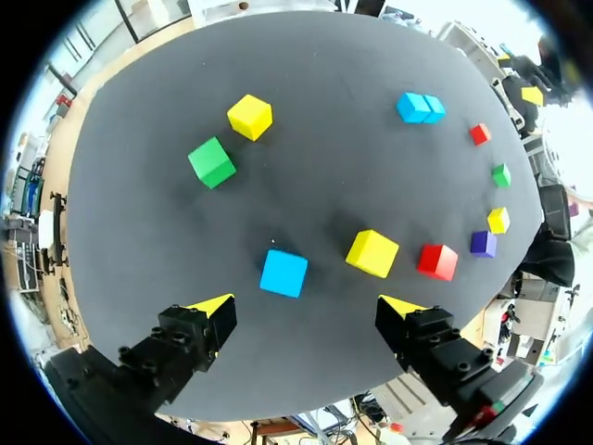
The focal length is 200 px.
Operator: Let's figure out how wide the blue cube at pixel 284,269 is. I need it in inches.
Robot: 1.2
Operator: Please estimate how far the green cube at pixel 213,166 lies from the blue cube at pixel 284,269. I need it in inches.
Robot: 3.9
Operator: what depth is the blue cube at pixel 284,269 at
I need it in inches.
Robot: 5.4
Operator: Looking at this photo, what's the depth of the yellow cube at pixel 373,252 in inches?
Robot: 5.8
